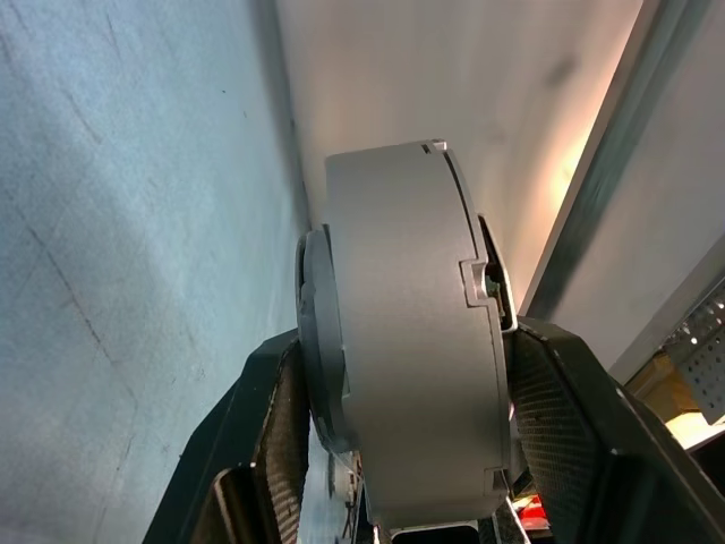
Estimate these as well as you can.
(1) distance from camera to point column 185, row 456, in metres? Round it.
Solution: 0.07 m
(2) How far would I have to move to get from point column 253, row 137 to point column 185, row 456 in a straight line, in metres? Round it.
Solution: 0.37 m
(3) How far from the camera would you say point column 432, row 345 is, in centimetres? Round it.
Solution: 8 cm
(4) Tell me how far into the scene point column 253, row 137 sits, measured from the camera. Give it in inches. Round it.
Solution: 16 in
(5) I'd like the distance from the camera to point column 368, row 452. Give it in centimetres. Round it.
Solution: 9 cm
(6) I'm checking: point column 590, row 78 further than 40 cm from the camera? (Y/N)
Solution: Y
